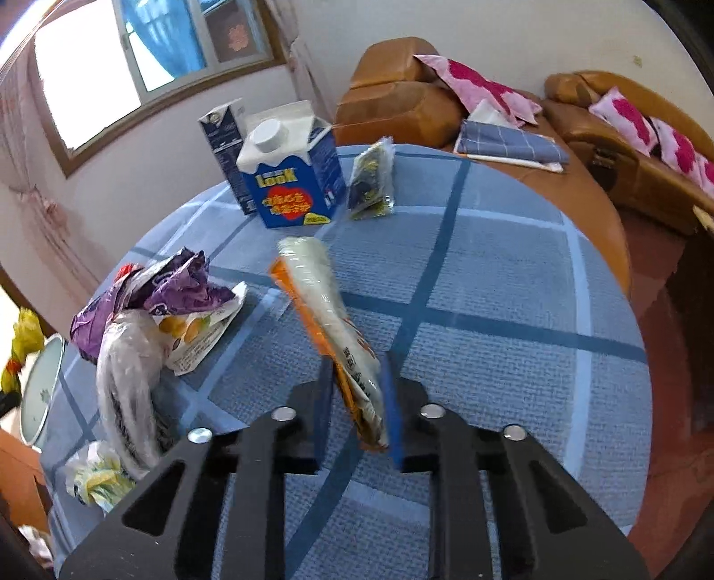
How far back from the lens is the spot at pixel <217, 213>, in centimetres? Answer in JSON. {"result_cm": 32}
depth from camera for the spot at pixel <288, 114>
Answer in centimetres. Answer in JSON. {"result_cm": 20}
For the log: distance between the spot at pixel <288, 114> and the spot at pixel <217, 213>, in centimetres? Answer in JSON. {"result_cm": 18}
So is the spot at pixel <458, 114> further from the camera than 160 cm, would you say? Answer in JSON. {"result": false}
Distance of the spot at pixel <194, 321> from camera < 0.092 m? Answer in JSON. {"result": false}
